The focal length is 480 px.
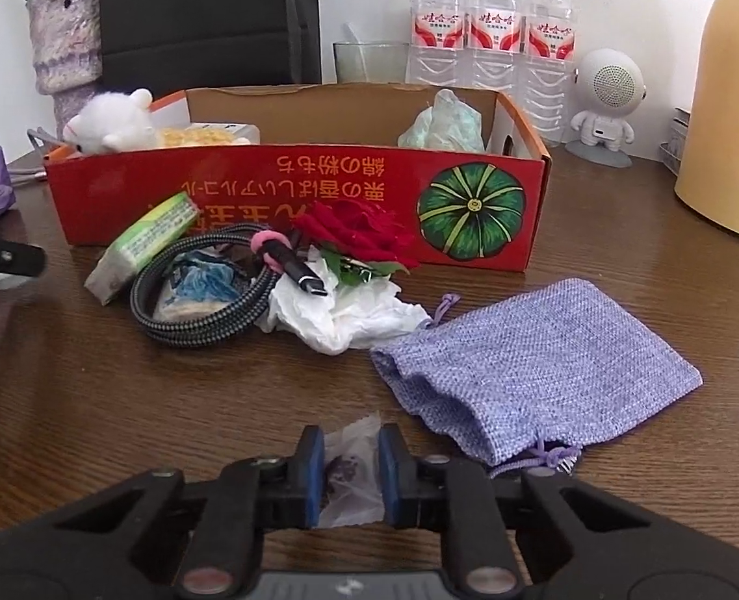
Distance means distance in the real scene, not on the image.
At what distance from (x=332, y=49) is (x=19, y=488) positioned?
0.557 m

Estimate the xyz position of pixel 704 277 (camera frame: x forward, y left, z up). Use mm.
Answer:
(280, -236, 19)

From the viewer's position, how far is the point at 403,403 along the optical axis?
0.185 metres

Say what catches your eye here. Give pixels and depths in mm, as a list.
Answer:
- pouch [535,369]: 187 mm
- candy [350,470]: 121 mm

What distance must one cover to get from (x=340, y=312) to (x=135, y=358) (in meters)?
0.100

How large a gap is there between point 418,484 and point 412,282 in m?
0.173

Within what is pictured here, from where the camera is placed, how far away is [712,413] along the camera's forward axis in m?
0.178

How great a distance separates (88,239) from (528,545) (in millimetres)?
336

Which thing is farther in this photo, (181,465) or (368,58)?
(368,58)

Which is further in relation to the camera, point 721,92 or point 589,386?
point 721,92

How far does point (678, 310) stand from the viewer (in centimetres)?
24.7

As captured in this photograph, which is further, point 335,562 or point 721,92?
point 721,92

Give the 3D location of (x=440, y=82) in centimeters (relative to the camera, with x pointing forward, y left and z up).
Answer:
(49.3, -8.0, 24.1)

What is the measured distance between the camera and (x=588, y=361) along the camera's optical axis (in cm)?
20.2

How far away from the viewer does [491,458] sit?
140 millimetres

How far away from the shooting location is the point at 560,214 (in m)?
0.350

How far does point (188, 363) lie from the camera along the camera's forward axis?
0.207 m

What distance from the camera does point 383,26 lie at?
51.4 centimetres
